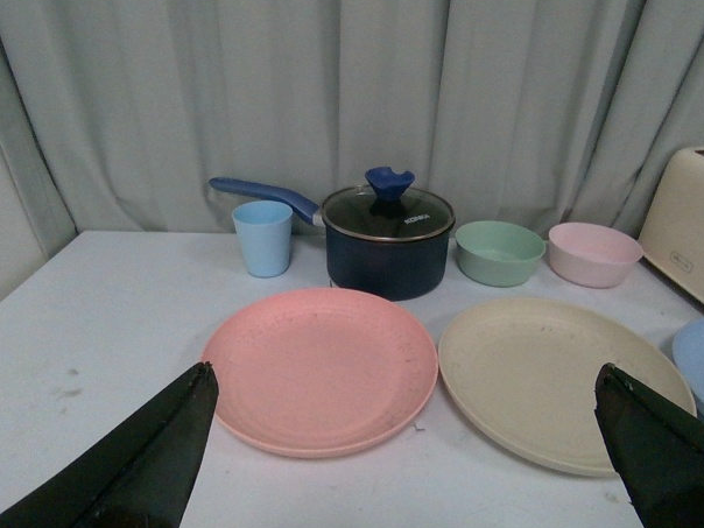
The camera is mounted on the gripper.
**Please tell me whether the pink plate at pixel <321, 368> or the spot at pixel <550, 48> is farther from the camera.**
It's the spot at pixel <550, 48>.

**The pink plate at pixel <321, 368> and the spot at pixel <550, 48>: distance? [millimetres]**
Close to 466 mm.

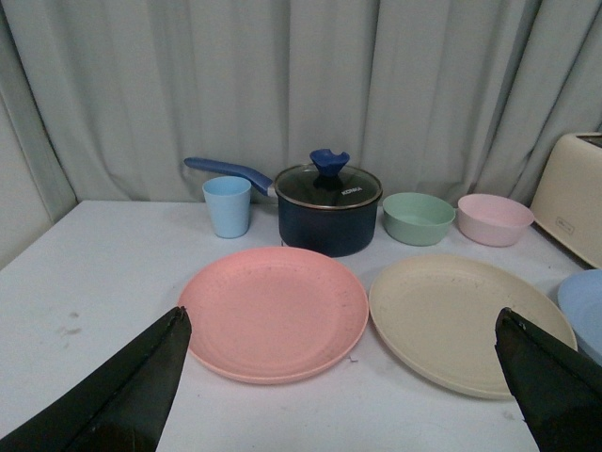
**Please tell me whether the spot at pixel <201, 237> or the pink plate at pixel <274, 312> is farther from the camera.**
It's the spot at pixel <201, 237>.

**The pink plate at pixel <274, 312> and the spot at pixel <538, 179>: distance? [millimetres]**
Close to 538 mm.

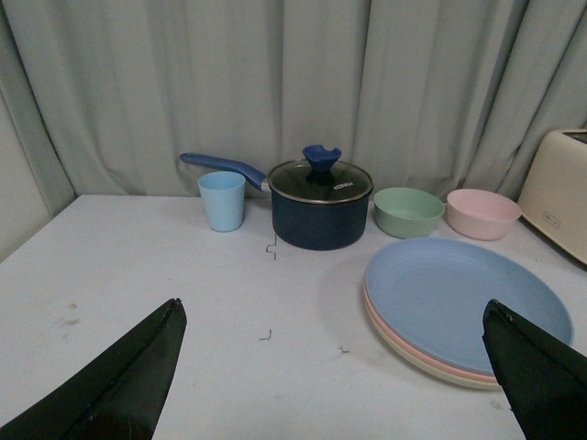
**The table at pixel <137, 274> and the spot at pixel <489, 207>: distance? [millimetres]**
Close to 608 mm.

